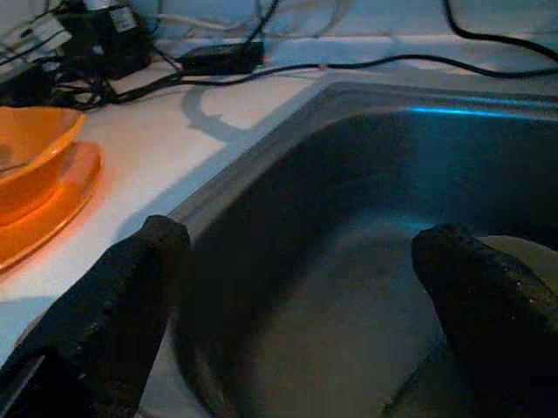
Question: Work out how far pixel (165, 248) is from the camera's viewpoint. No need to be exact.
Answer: Maybe 8 centimetres.

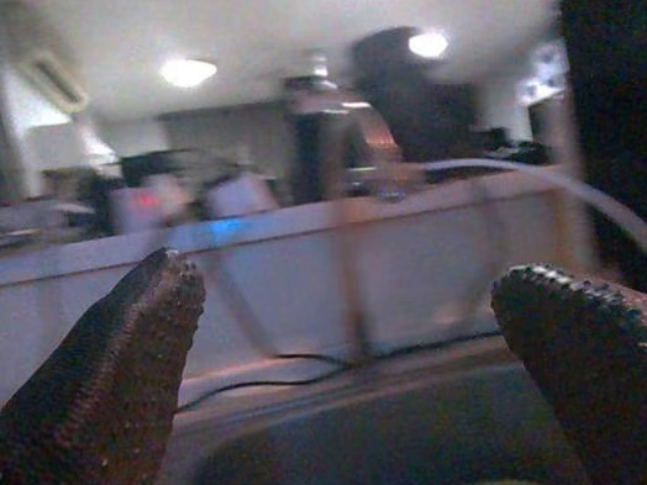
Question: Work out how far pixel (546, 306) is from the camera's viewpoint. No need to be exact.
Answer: Maybe 9 centimetres.

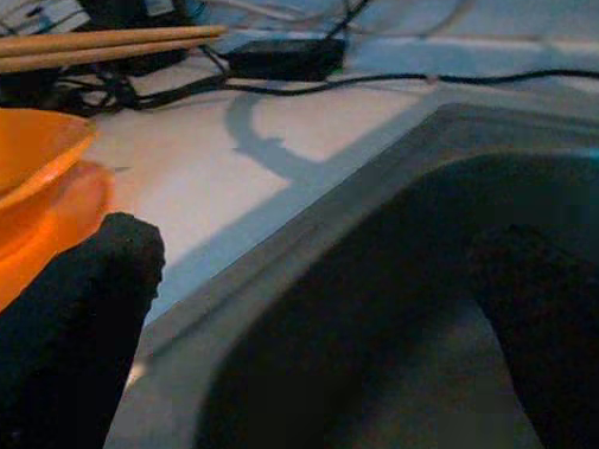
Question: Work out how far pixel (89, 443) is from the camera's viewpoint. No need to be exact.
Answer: Maybe 7 centimetres.

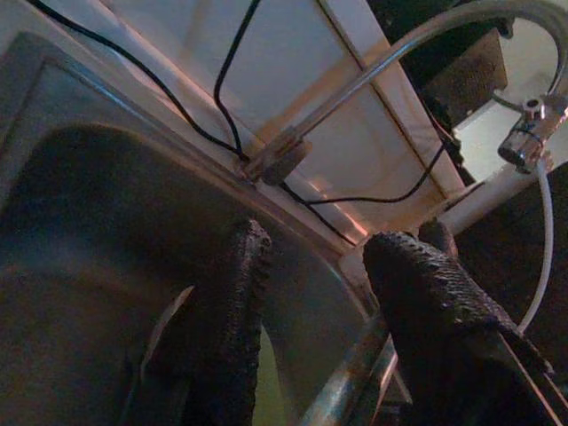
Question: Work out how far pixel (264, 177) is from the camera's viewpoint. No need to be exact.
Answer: Maybe 42 centimetres.

